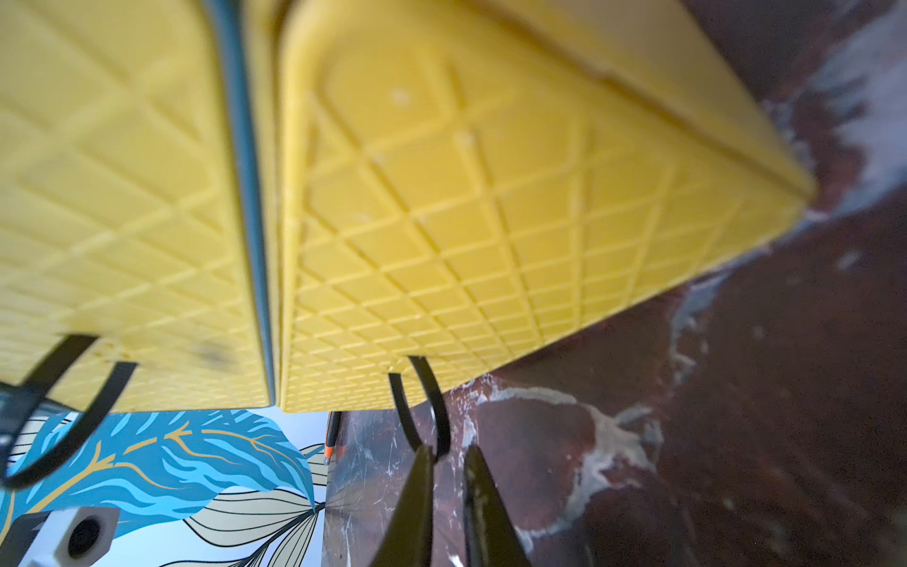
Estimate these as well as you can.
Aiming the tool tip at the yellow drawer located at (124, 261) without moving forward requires 5 centimeters to the left and 7 centimeters up.
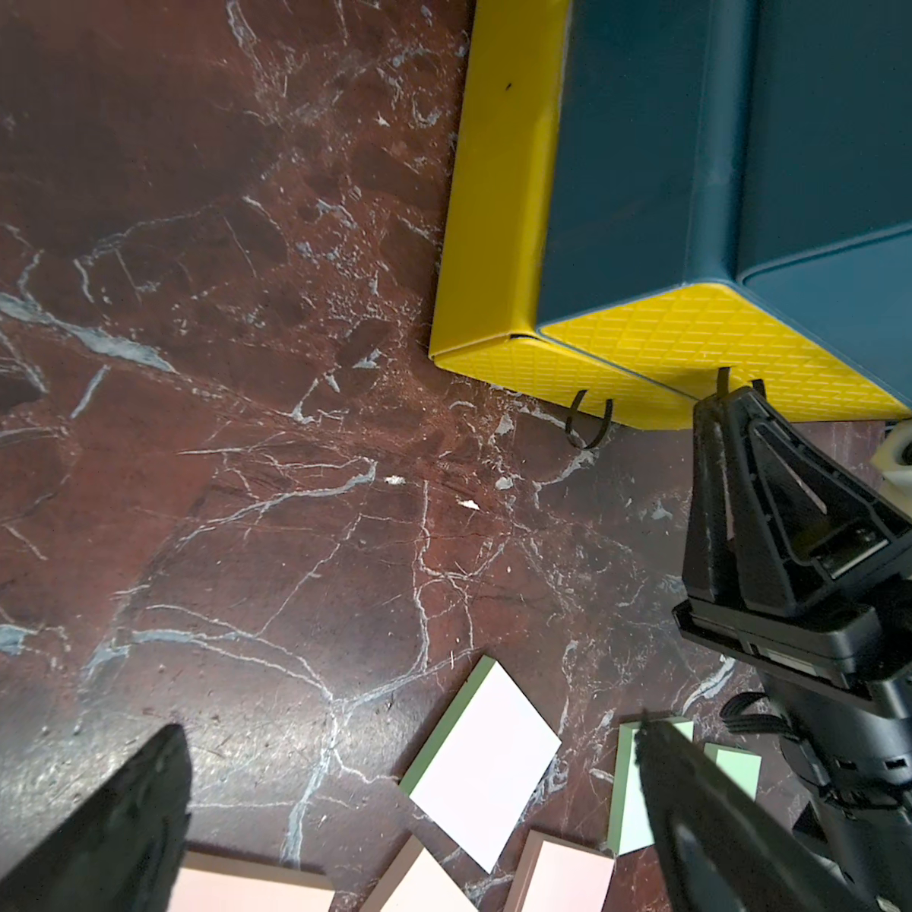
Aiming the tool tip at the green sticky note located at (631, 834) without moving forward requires 15 centimeters to the right and 29 centimeters down.
